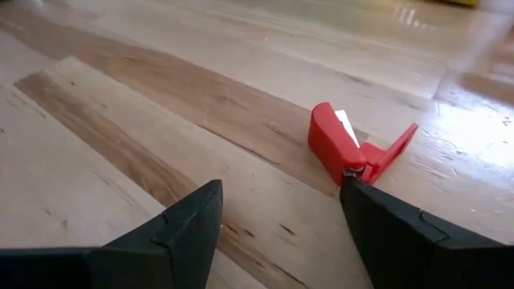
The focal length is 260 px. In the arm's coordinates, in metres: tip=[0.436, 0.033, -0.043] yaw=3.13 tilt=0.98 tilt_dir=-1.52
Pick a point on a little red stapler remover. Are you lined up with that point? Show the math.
Little red stapler remover: at (346, 146)
Spot straight below the gripper: (287, 189)
Gap right in the image ≈ 0.024 m
Gap up in the image ≈ 0.009 m
Image right, in the arm's axes = (cos(yaw), sin(yaw)) = (cos(3.13), sin(3.13)) = (-1.000, 0.012)
Image up, in the arm's axes = (-sin(yaw), cos(yaw)) = (-0.012, -1.000)
Move = gap right × image right + gap up × image up = 0.024 × (-1.000, 0.012) + 0.009 × (-0.012, -1.000) = (-0.024, -0.009) m
Target = tip + move = (0.436, 0.033) + (-0.024, -0.009) = (0.412, 0.024) m
Distance to move = √((-0.024)² + (-0.009)²) = 0.026 m
Lined up (within 0.02 m)? 0.026 ≥ 0.02, so no
